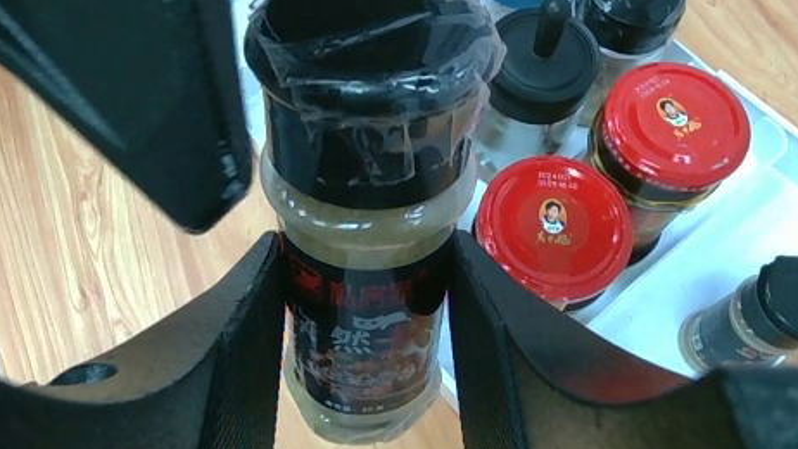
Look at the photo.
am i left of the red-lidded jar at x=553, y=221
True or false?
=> true
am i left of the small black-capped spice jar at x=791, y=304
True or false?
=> true
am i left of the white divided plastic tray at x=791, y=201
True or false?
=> true
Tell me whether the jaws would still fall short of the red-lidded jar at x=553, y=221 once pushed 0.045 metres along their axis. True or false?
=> true
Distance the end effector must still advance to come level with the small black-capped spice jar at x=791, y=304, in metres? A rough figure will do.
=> 0.06
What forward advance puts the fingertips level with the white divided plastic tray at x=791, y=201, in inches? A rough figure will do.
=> 7
